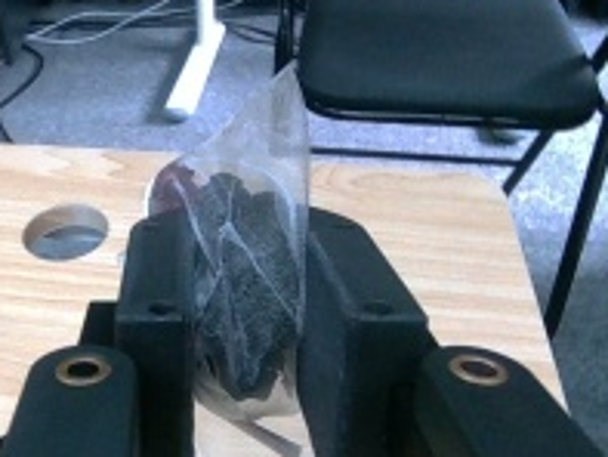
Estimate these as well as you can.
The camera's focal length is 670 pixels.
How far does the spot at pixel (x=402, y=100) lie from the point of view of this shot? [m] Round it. Approx. 0.86 metres.
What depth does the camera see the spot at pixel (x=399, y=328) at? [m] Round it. Approx. 0.08 metres.
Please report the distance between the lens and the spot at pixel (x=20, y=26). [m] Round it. Approx. 1.62 metres.
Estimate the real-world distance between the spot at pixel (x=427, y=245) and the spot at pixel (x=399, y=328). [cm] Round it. Approx. 31 centimetres.
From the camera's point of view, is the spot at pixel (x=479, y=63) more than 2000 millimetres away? No.
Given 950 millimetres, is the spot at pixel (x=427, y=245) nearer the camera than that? Yes.
